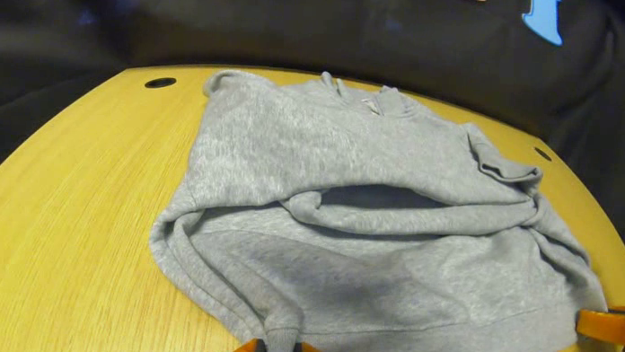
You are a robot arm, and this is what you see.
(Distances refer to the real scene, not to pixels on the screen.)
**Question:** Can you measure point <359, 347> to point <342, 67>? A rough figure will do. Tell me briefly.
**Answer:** That's roughly 54 cm.

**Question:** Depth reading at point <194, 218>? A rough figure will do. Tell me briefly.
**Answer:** Looks like 17 cm.

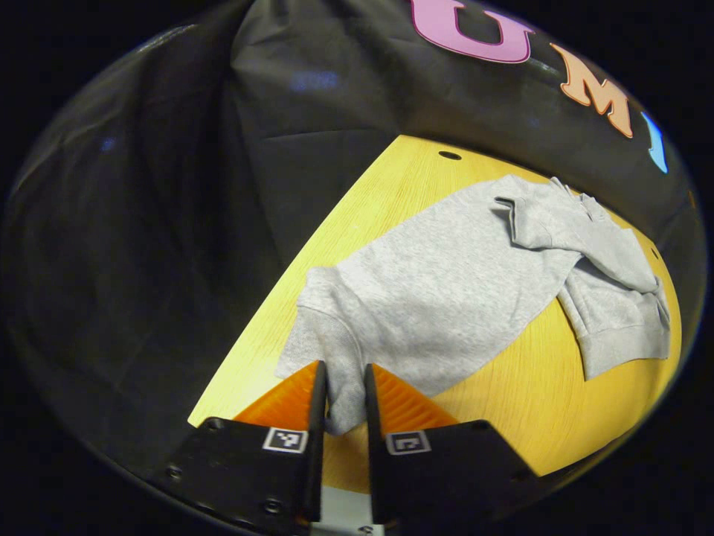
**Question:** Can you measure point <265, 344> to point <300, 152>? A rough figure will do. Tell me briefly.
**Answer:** That's roughly 56 cm.

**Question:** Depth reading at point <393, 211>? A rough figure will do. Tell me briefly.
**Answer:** Looks like 29 cm.

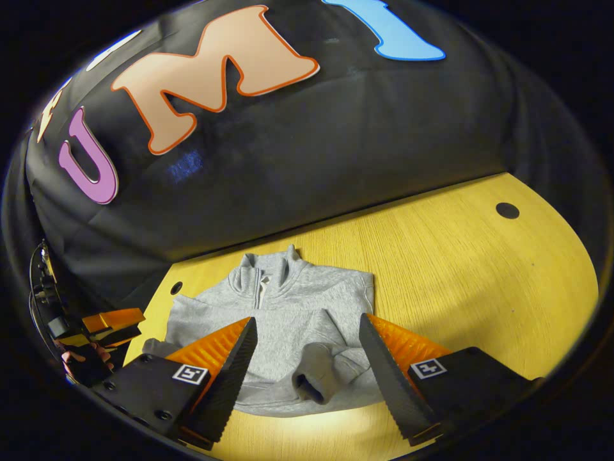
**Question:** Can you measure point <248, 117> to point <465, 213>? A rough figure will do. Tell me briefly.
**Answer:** That's roughly 45 cm.

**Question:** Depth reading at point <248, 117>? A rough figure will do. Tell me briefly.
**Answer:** Looks like 31 cm.

